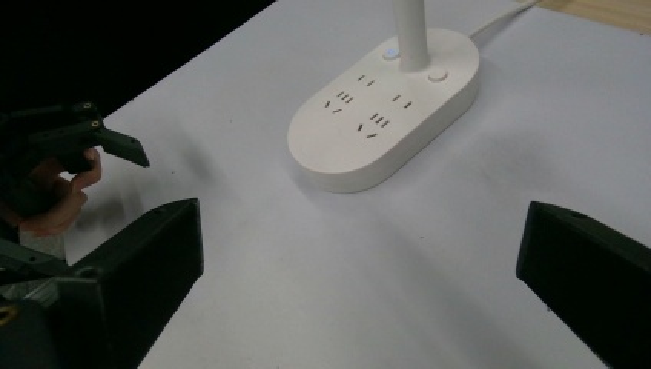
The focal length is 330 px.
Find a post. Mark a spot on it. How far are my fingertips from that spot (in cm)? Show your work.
Where the fingertips would meet: pixel (351, 210), depth ≈ 11.2 cm
Post: pixel (410, 31), depth ≈ 24.7 cm
Ahead = object depth - fingertip depth = 24.7 - 11.2 = 13.5 cm
Right of the fingertips ≈ 5.5 cm
Down from the fingertips ≈ -12.3 cm
Total distance = √(ahead² + right² + down²) = √(13.5² + 5.5² + (-12.3)²) = 19.1 cm
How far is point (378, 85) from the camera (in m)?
0.28
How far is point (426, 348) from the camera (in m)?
0.19
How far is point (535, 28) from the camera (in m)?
0.30
